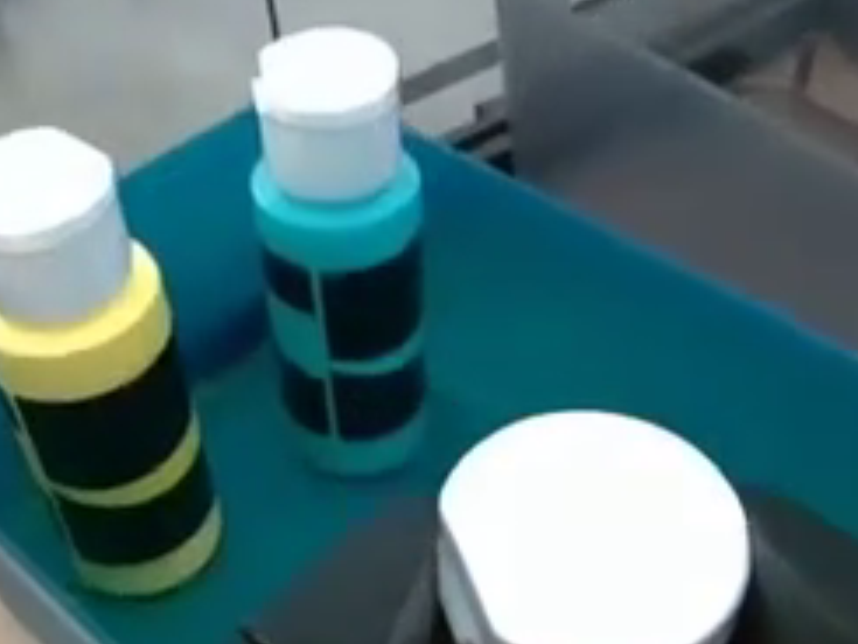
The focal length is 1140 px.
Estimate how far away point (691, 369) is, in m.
0.227
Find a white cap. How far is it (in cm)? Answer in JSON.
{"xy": [590, 537], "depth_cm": 9.2}
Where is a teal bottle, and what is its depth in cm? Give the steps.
Position in the image: (337, 250)
Opposite edges: (264, 262), (420, 241)
Apparent size = √((420 - 264)² + (262 - 241)²) = 157 px
Actual size ≈ 3.1 cm
Distance = focal length × actual size / apparent size = 1140 × 3.1 / 157 = 22.5 cm
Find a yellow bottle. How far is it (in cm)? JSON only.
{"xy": [82, 379], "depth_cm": 19.4}
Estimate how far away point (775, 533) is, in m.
0.092
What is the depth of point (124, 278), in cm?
19.5
